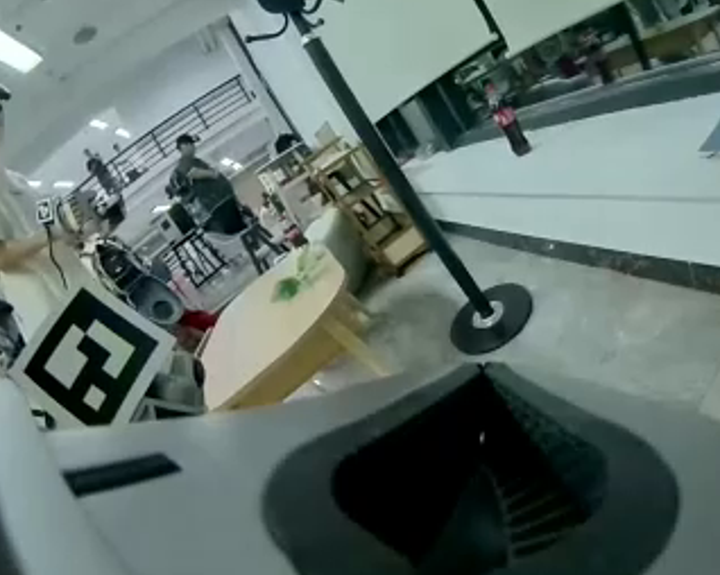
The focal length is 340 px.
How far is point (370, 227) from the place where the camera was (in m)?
2.44

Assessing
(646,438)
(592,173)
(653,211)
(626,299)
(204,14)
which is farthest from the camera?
(204,14)

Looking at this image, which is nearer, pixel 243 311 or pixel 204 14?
pixel 243 311

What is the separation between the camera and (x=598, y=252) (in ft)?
2.62

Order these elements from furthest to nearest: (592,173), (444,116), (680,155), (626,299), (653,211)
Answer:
(444,116) → (626,299) → (592,173) → (653,211) → (680,155)

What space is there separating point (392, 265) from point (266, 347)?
3.791 feet

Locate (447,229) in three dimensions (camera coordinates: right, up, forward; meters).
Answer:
(0.475, 0.315, 1.860)

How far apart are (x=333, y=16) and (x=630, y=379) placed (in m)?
2.22

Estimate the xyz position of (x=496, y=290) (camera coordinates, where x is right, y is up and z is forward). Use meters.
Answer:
(0.458, -0.025, 1.117)

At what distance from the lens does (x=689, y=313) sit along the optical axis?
1.758 feet

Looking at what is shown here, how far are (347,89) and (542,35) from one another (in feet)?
1.78

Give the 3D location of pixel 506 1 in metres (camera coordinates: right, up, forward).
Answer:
(0.342, 0.770, 0.654)

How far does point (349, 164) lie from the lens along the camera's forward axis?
91.99 inches

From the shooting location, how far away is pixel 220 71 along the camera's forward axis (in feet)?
14.36

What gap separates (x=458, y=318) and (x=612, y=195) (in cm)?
67.2

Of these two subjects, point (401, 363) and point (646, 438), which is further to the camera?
point (401, 363)

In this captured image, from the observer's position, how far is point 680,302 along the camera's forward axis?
571 millimetres

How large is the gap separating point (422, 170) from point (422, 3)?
0.96 metres

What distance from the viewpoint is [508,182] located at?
962 millimetres

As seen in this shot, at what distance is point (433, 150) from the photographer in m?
1.99

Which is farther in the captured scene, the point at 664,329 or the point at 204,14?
the point at 204,14

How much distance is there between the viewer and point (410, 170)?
6.673 feet

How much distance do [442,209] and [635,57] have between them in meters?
1.26
